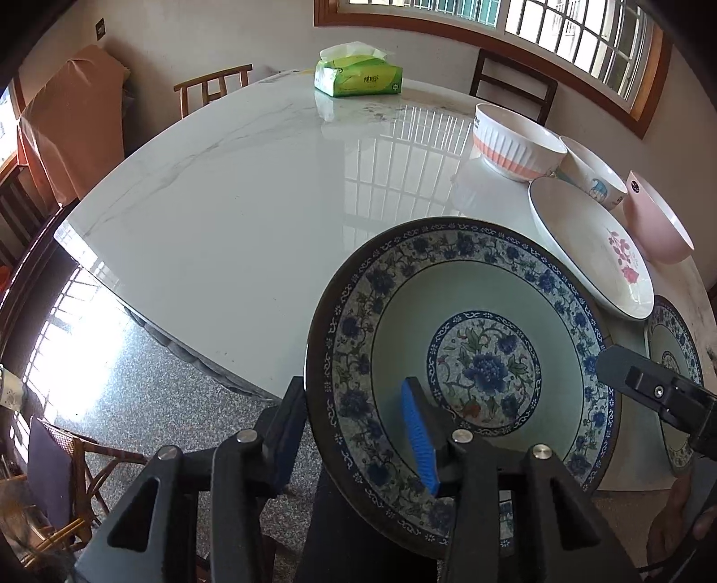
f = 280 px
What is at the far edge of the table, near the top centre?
It is a green pack of tissues.
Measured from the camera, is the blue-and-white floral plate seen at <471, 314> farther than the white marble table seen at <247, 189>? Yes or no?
no
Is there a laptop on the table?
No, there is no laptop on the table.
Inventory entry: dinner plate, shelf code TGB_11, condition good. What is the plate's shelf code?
TGB_11
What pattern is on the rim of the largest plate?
Blue flowers and leaves
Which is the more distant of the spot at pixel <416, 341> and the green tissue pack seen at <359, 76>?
the green tissue pack seen at <359, 76>
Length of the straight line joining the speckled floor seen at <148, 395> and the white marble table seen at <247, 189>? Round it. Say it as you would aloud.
thirty-seven inches
